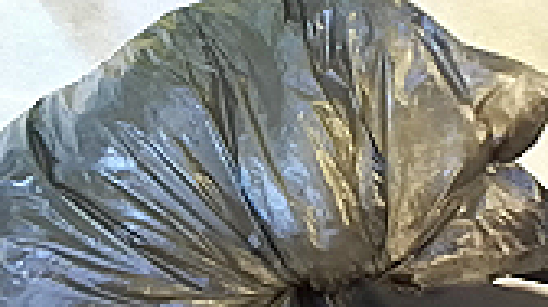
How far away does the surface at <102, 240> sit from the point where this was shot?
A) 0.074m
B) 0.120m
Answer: B
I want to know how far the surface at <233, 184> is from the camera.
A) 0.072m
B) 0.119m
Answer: B
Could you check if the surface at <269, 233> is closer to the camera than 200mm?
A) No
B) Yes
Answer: B
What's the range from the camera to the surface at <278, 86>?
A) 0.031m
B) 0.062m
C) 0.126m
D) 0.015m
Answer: C
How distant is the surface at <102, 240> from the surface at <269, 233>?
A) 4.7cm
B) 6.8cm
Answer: B
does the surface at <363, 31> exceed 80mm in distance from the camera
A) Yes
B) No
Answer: A
